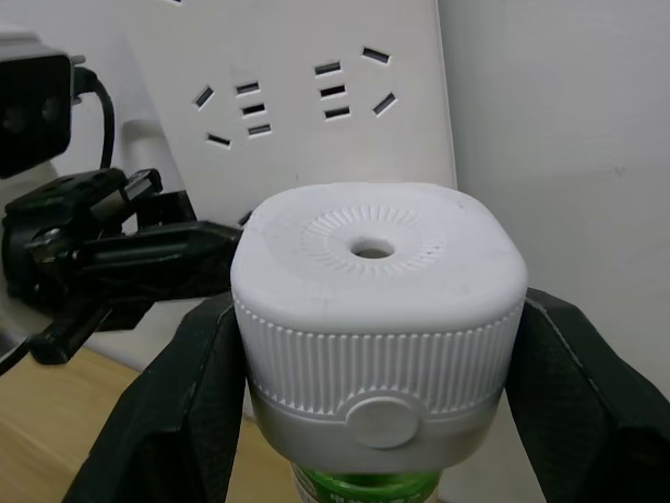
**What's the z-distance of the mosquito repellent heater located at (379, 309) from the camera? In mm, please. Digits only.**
67

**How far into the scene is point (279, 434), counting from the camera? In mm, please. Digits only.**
81

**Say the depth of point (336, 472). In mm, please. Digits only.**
82

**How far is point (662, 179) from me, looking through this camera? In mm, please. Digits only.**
150

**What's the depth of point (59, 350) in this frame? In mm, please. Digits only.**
134

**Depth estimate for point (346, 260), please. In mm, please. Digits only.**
80

